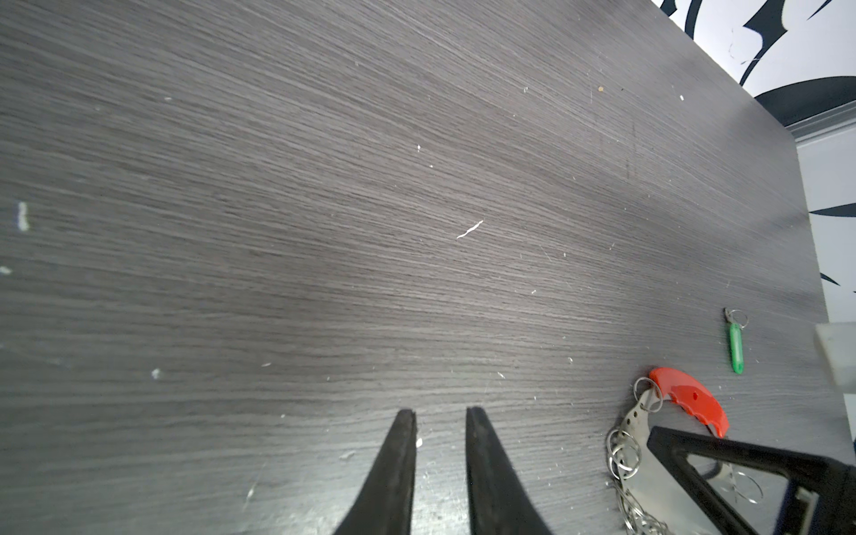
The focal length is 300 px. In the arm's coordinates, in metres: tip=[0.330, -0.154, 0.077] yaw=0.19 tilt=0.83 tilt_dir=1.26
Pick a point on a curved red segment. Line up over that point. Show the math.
Curved red segment: at (676, 383)
Where the gripper would land: (379, 393)
Error right in the image ≈ 0.256 m
Error up in the image ≈ -0.013 m (as if seen from straight overhead; perspective puts the point's pixel above the landing spot)
Image right, in the arm's axes = (cos(yaw), sin(yaw)) = (cos(0.19), sin(0.19)) = (0.982, 0.189)
Image up, in the arm's axes = (-sin(yaw), cos(yaw)) = (-0.189, 0.982)
Move = error right × image right + error up × image up = 0.256 × (0.982, 0.189) + (-0.013) × (-0.189, 0.982) = (0.254, 0.036) m
Target = tip + move = (0.330, -0.154) + (0.254, 0.036) = (0.584, -0.118) m
Distance to move = √(0.254² + 0.036²) = 0.257 m
Lined up to begin with (within 0.02 m)? 0.257 ≥ 0.02, so no
